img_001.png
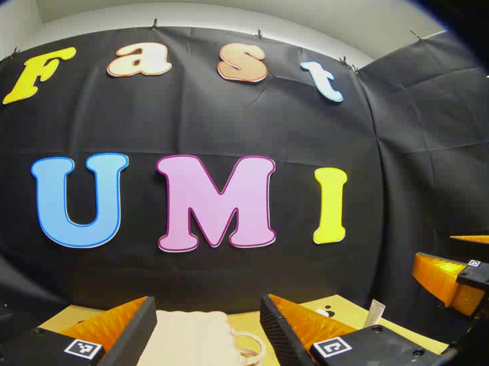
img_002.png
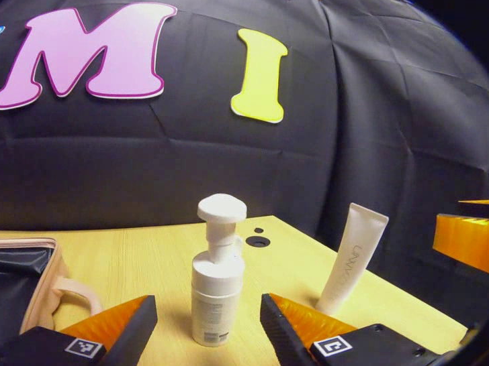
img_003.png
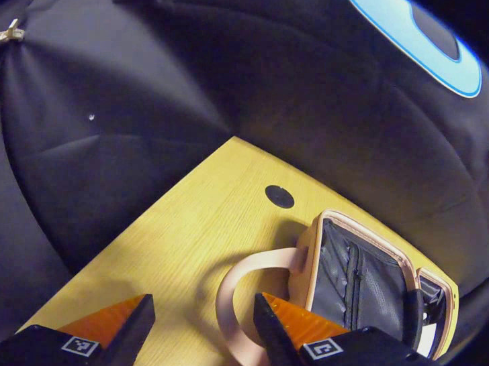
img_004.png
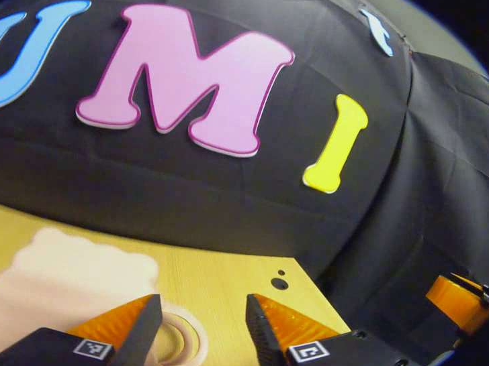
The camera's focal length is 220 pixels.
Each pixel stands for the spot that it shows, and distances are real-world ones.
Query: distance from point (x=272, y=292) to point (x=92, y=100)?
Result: 69.1 cm
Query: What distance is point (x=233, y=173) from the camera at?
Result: 46.6 cm
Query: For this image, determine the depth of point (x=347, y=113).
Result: 50.6 cm
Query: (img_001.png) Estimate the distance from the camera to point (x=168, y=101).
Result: 66.2 cm
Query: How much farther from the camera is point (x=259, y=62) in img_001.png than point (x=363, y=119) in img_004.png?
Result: 32.1 cm
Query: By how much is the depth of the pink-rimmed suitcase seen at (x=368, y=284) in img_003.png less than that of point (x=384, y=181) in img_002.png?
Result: 40.2 cm
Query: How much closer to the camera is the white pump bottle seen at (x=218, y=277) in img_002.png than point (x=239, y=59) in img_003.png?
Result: 16.6 cm
